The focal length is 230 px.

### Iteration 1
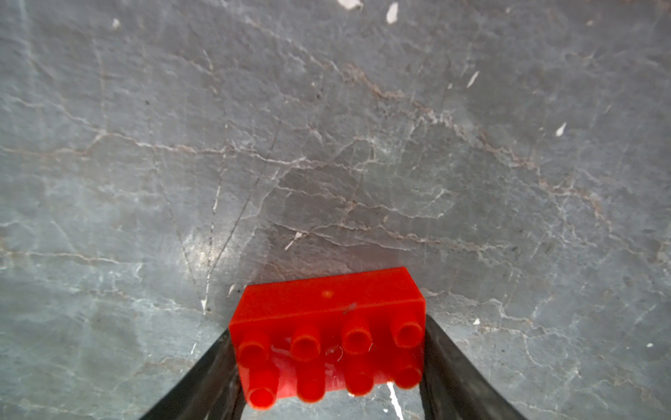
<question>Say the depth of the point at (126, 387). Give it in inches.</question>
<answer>3.9</answer>
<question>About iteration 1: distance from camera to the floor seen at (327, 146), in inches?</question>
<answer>3.2</answer>

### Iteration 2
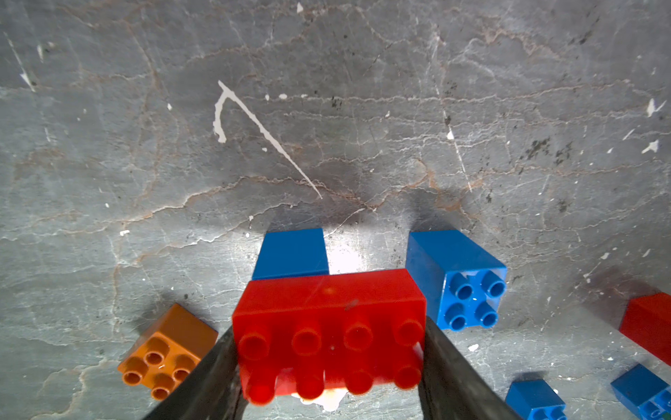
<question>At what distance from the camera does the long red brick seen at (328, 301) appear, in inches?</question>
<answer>2.9</answer>
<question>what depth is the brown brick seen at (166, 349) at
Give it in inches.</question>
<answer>4.7</answer>
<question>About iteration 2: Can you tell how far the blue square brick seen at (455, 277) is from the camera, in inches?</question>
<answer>4.1</answer>

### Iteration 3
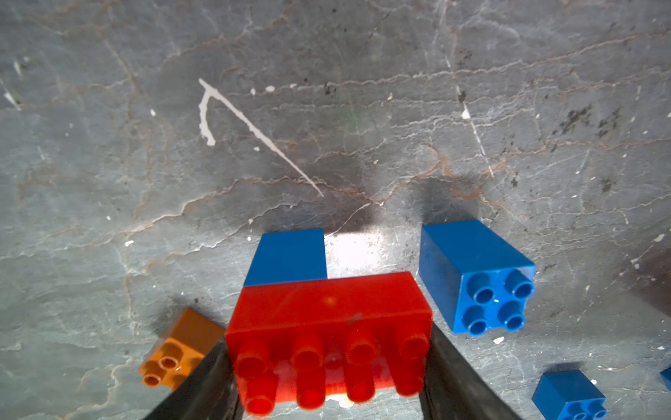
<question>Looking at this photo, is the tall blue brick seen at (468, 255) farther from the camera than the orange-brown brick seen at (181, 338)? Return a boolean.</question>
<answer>False</answer>
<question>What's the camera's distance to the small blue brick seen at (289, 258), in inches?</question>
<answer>4.0</answer>
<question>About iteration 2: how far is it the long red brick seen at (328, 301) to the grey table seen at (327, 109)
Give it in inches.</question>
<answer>3.2</answer>
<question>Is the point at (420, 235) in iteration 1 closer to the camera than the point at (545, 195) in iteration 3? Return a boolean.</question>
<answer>True</answer>
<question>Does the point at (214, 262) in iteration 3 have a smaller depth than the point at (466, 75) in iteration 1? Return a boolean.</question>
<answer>False</answer>
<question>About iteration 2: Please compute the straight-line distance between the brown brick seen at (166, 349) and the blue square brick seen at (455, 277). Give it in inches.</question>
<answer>5.7</answer>
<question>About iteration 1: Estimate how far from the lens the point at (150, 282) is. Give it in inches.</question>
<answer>3.5</answer>
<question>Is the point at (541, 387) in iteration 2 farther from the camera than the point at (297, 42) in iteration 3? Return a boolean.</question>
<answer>True</answer>
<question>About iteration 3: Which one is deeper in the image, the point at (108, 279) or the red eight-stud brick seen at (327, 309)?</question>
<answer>point at (108, 279)</answer>
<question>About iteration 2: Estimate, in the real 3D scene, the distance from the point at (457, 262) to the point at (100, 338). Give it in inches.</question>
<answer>7.8</answer>
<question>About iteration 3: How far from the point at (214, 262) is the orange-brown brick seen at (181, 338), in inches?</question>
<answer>1.6</answer>
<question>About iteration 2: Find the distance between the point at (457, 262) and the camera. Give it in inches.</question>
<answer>4.4</answer>
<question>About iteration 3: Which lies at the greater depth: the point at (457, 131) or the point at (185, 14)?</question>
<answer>point at (457, 131)</answer>
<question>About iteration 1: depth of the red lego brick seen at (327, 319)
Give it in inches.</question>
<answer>2.9</answer>
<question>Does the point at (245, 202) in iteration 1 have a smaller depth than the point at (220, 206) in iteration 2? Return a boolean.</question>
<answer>True</answer>
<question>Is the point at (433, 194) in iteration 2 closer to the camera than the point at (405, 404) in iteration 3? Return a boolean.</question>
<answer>True</answer>
